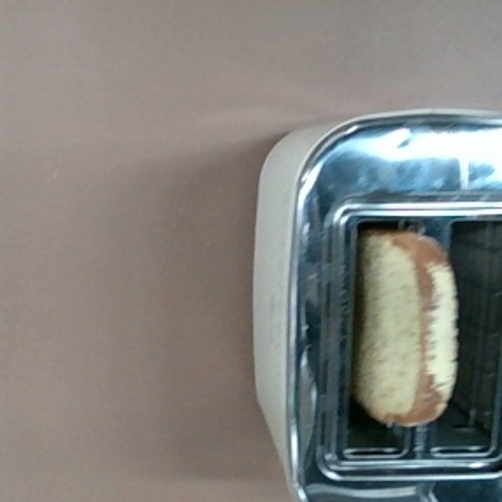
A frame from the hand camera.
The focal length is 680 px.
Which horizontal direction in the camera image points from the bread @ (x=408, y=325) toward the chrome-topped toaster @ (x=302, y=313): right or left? Left.
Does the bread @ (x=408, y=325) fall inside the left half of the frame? No.
